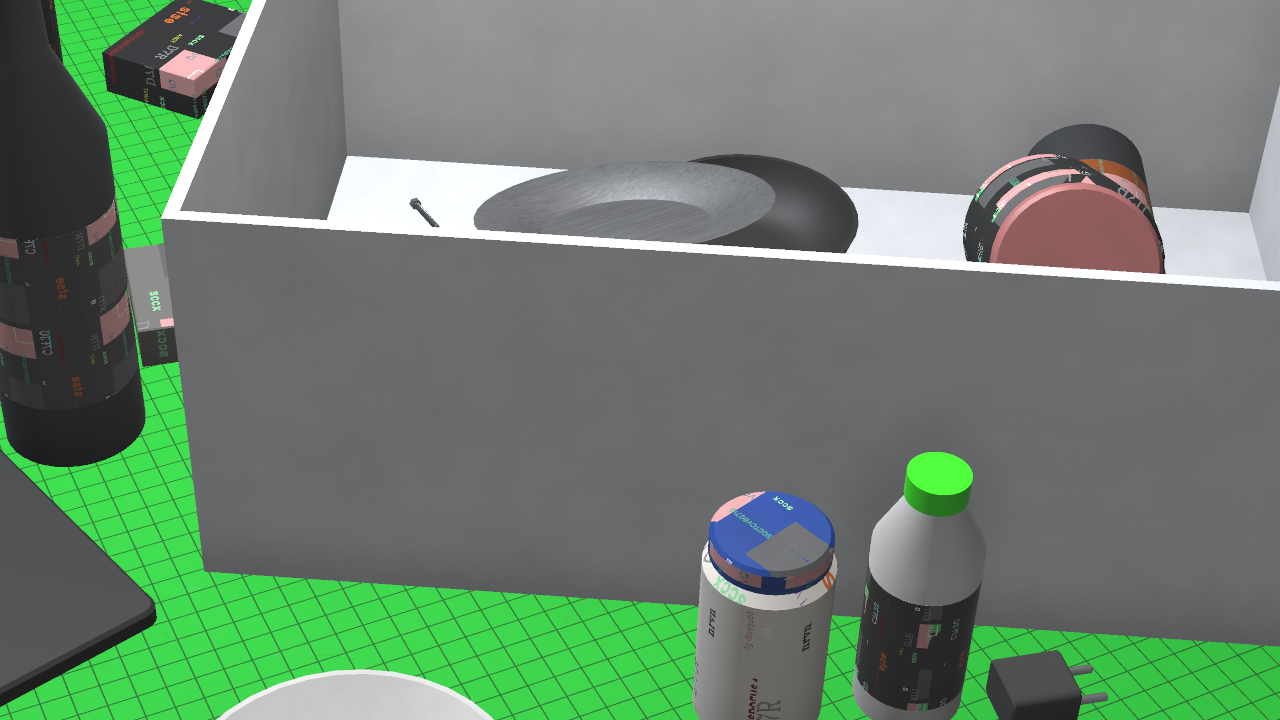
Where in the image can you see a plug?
(1037, 687)

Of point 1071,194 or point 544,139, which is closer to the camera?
point 1071,194

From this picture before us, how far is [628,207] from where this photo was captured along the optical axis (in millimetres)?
1296

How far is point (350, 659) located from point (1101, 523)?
1.230 ft

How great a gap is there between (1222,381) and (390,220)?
572 millimetres

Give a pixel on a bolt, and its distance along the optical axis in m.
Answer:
(423, 212), 1.392 m

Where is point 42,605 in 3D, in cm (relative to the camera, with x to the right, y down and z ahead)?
(-29.7, 12.2, 110.1)

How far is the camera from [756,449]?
106.6 cm

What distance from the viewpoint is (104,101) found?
1.50 m

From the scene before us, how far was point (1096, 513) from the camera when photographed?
1.08 m

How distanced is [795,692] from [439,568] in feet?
0.67

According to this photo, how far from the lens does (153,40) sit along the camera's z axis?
1.50m

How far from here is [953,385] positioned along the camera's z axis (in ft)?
3.39

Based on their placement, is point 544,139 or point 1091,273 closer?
point 1091,273

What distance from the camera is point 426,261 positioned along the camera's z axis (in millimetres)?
1011

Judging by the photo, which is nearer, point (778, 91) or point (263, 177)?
point (263, 177)

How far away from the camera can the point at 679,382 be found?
3.425ft

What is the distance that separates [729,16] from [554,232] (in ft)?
0.66

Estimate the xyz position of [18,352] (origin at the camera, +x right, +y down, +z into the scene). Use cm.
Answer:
(-32.4, -0.4, 115.6)
